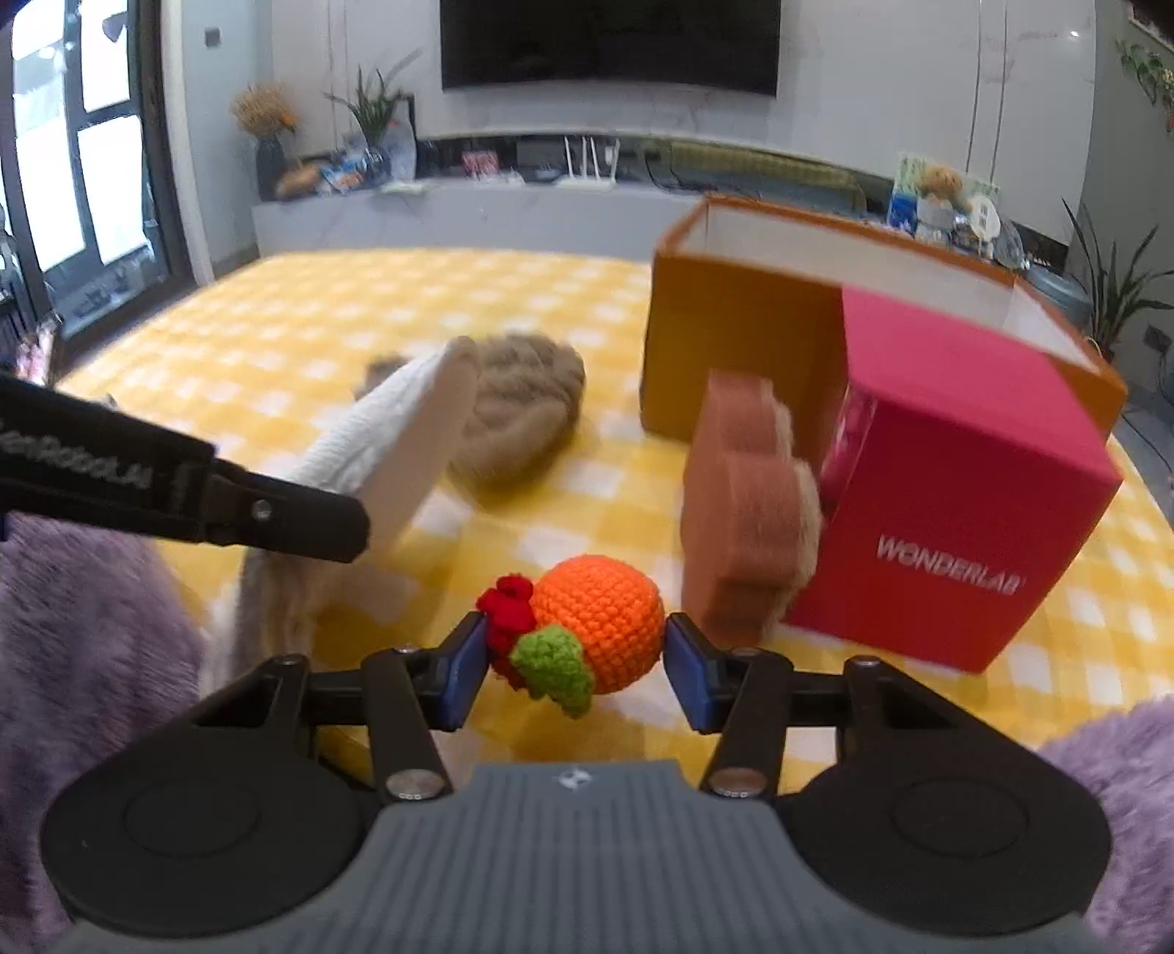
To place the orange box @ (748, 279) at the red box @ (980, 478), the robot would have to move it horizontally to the right in the image.
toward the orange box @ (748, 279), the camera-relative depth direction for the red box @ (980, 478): farther
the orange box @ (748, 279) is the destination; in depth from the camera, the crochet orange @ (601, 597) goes farther
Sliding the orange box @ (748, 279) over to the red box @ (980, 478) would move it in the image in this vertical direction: down.
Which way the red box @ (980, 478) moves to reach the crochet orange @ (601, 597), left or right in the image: left.
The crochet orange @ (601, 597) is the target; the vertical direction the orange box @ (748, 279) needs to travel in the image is down.
